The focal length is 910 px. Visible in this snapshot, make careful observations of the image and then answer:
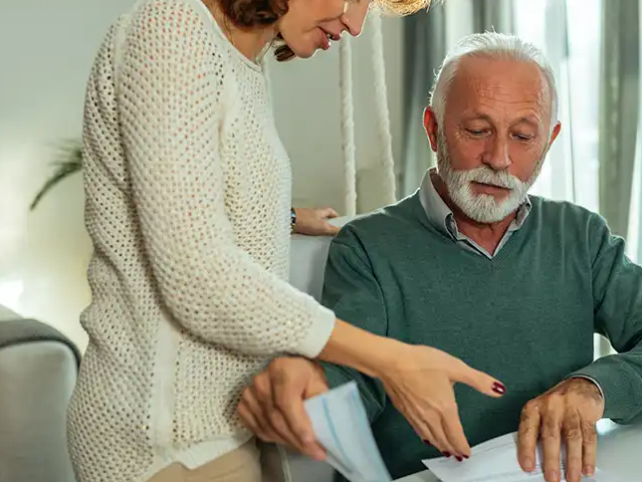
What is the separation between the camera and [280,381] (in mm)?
921

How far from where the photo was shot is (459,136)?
1.53 m

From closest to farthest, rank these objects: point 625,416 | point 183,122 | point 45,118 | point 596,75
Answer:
point 183,122 → point 625,416 → point 596,75 → point 45,118

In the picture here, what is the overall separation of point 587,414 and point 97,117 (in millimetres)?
689

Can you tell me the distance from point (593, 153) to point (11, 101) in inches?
81.4

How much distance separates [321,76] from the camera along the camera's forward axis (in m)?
3.77

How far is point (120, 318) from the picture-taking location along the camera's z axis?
957mm

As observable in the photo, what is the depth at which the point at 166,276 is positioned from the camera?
862mm

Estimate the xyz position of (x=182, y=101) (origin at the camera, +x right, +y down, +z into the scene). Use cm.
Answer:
(-13, -13, 85)

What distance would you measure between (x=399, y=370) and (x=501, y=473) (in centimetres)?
27

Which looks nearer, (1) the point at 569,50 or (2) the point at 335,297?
(2) the point at 335,297

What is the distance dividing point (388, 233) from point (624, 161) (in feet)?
4.52

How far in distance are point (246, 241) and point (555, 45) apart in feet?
7.21

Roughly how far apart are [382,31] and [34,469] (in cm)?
210

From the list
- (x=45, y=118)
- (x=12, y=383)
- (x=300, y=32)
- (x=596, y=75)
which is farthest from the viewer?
(x=45, y=118)

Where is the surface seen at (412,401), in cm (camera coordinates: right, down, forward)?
(9, 16, 89)

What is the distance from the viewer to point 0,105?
330 cm

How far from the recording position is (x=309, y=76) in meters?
3.78

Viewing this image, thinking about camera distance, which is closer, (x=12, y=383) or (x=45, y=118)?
(x=12, y=383)

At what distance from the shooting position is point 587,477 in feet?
3.49

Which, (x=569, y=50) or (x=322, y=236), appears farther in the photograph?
(x=569, y=50)

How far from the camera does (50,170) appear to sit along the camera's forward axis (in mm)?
3390

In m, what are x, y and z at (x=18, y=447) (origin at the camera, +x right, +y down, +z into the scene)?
(-0.79, 0.54, 2.38)
